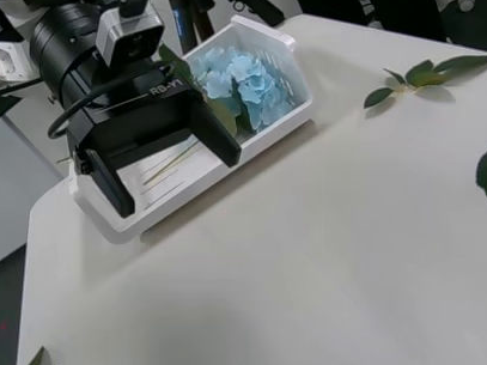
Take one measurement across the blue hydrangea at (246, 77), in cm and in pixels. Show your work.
Real size ≈ 8.7 cm
Endpoints: (226, 105), (259, 59)
Size in the image = √((259 − 226)² + (105 − 59)²) = 57 px
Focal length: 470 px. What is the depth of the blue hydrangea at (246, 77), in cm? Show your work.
Depth = focal length × real size / size in the image = 470 × 8.7 / 57 = 71.7 cm
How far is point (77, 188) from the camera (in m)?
0.649
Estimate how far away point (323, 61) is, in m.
0.795
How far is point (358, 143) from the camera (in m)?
0.583
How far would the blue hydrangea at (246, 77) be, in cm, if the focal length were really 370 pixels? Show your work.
Depth = focal length × real size / size in the image = 370 × 8.7 / 57 = 56.5 cm
